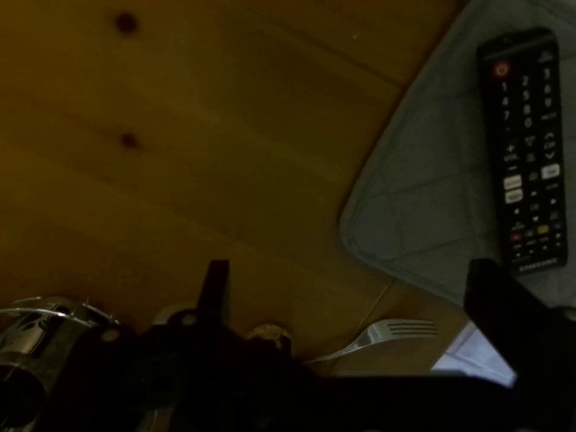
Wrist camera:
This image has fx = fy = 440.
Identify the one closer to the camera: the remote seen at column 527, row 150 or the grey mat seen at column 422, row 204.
remote
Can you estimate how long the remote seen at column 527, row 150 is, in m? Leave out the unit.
0.16
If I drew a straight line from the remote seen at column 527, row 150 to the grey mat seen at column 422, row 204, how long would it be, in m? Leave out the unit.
0.07
